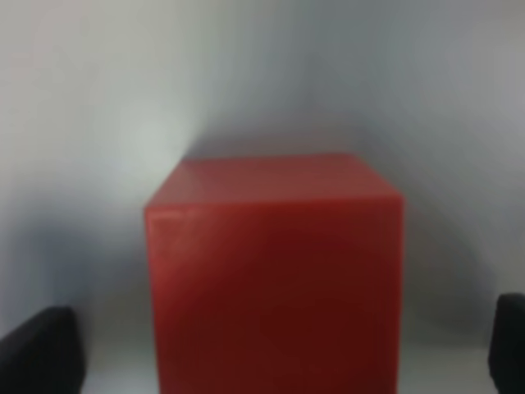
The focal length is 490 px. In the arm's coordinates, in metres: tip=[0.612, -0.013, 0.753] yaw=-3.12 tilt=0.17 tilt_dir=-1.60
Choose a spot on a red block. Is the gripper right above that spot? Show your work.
Red block: pixel (274, 276)
Spot straight below the gripper: (280, 327)
Gap right in the image ≈ -0.003 m
Gap up in the image ≈ 0.023 m
Image right, in the arm's axes = (cos(yaw), sin(yaw)) = (cos(-3.12), sin(-3.12)) = (-1.000, -0.022)
Image up, in the arm's axes = (-sin(yaw), cos(yaw)) = (0.022, -1.000)
Move = gap right × image right + gap up × image up = -0.003 × (-1.000, -0.022) + 0.023 × (0.022, -1.000) = (0.004, -0.023) m
Goal = tip + move = (0.612, -0.013) + (0.004, -0.023) = (0.616, -0.036) m
Length of the move = √(0.004² + (-0.023)²) = 0.023 m
Lined up (within 0.02 m)? 0.023 ≥ 0.02, so no
